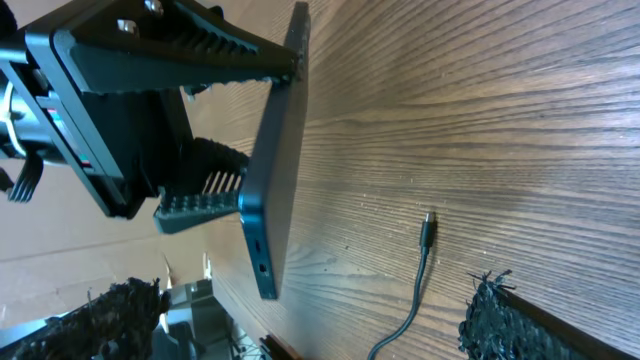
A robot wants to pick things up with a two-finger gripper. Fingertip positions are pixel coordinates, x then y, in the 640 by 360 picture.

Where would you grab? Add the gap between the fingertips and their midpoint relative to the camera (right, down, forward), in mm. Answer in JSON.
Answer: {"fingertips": [[416, 251], [442, 265]], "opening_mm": 27, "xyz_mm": [93, 67, 271]}

